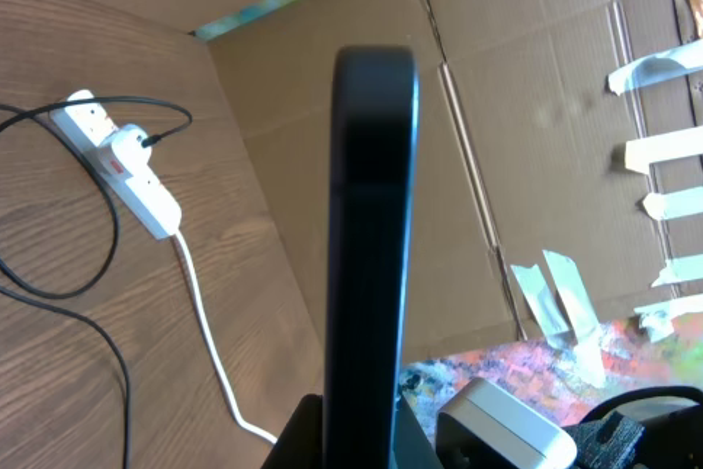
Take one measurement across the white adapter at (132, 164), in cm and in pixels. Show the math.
Real span ≈ 18.9 cm
Edge pixels: (80, 104), (180, 220)
Span in pixels = √((180 - 80)² + (220 - 104)²) = 153 px
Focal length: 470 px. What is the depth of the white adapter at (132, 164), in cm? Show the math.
Depth = focal length · real span / span in pixels = 470 · 18.9 / 153 = 58.1 cm
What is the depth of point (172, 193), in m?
0.707
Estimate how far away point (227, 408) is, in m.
0.687
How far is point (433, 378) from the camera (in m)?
1.091
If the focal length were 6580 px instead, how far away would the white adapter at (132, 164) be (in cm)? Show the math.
Depth = focal length · real span / span in pixels = 6580 · 18.9 / 153 = 812.8 cm
